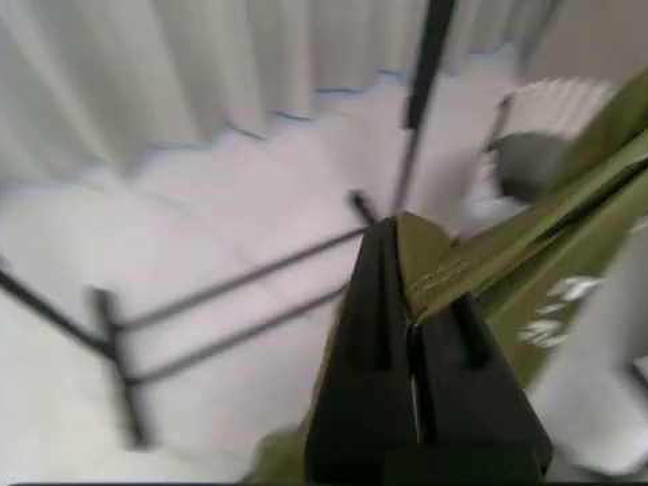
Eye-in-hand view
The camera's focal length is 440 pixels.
What depth would a depth sensor at the camera report for the surface at (218, 355) (m)?

about 1.05m

For this image, determine the depth of the surface at (158, 245). (in m)

about 1.22m

depth from camera for the surface at (153, 236)
(in m)

about 1.23m

i need the depth for the surface at (388, 23)
(in m)

about 1.40m

What's the distance from my viewpoint to the surface at (321, 123) (m)?

about 1.49m

Depth estimate for the surface at (72, 204), please. (in m)

about 1.29m

Tell me how far it is between the surface at (321, 123) and the surface at (234, 304). (in m)

about 0.70m

how far away is the surface at (234, 304) from the camera in this shot
(in m)

about 1.12m

